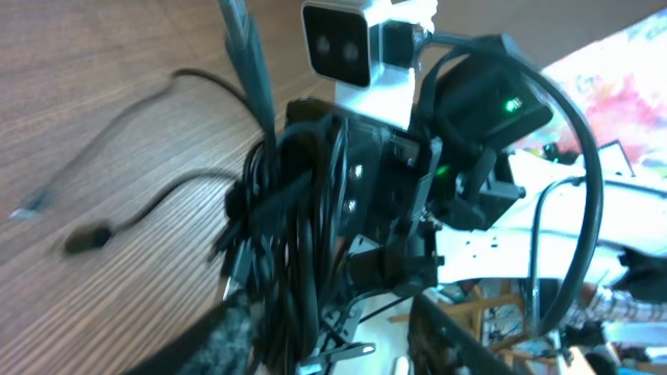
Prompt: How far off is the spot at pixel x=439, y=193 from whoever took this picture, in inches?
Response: Approximately 10.9 in.

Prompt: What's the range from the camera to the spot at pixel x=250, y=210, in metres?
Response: Somewhere near 0.145 m.

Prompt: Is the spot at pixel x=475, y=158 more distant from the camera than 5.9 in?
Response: Yes

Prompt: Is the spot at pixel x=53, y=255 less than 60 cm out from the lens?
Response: Yes

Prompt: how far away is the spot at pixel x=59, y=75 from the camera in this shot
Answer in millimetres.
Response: Approximately 331 mm.

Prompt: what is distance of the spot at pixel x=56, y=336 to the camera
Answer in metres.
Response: Its depth is about 0.264 m.

